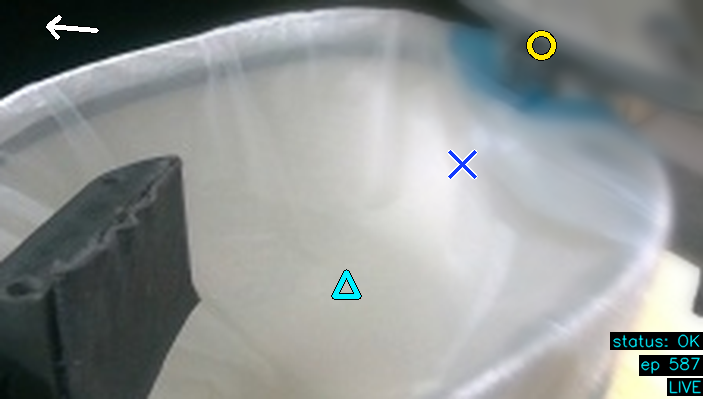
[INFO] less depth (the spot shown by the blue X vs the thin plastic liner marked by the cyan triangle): The spot shown by the blue X
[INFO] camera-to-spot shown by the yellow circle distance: 24.1 cm
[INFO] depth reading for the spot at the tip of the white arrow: 86.6 cm
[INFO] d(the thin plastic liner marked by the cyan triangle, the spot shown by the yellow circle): 16.5 cm
